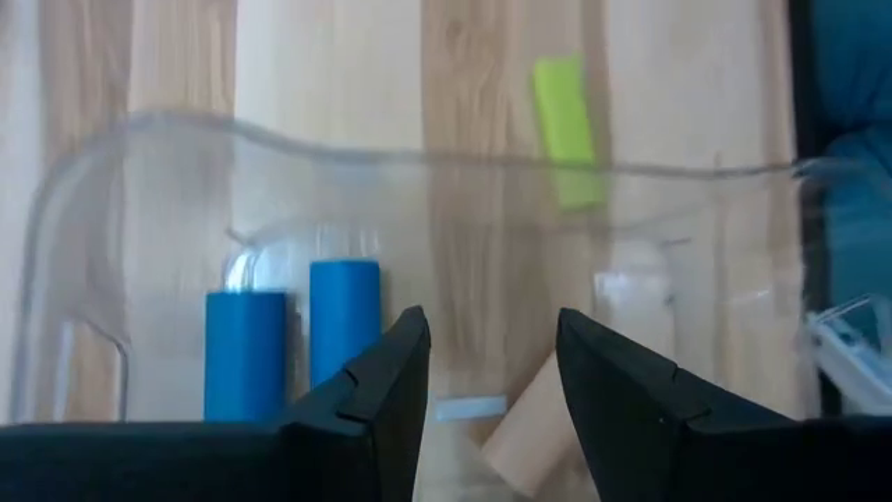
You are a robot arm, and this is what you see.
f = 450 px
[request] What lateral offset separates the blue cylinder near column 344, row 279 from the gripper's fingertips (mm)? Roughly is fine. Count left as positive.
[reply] 53
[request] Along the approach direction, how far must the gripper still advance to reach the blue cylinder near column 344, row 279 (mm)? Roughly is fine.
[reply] 70
